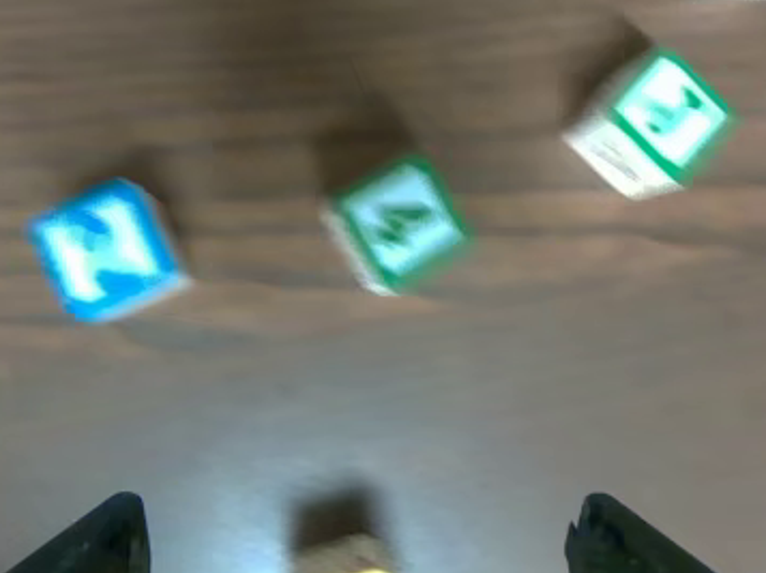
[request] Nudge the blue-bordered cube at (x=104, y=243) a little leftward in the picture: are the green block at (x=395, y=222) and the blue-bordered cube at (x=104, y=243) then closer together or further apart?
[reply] Further apart.
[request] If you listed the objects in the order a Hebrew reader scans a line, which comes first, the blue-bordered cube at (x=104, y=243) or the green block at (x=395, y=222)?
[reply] The green block.
